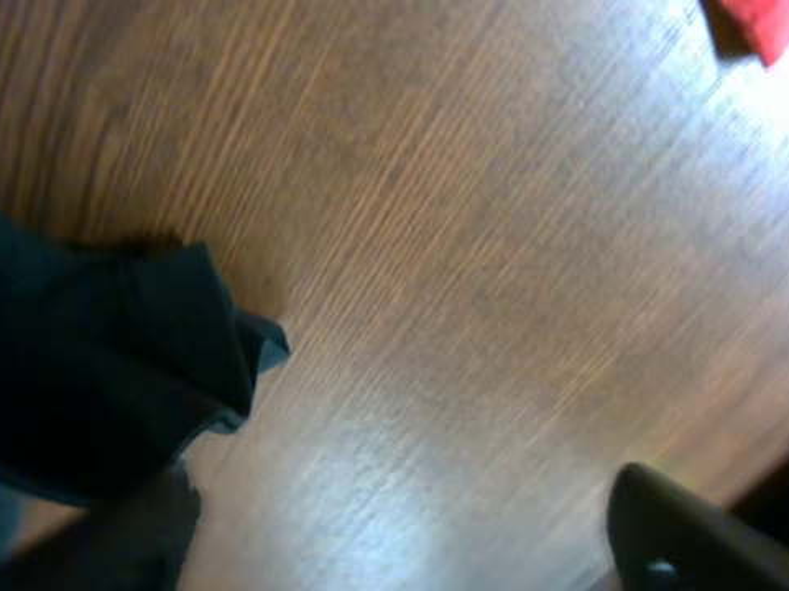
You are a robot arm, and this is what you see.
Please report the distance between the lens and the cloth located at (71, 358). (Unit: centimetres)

12.1 centimetres

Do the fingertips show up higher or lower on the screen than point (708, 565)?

higher

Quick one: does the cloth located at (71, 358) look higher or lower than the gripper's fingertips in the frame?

higher

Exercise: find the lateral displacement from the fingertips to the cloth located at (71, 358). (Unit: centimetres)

left 7.5 centimetres

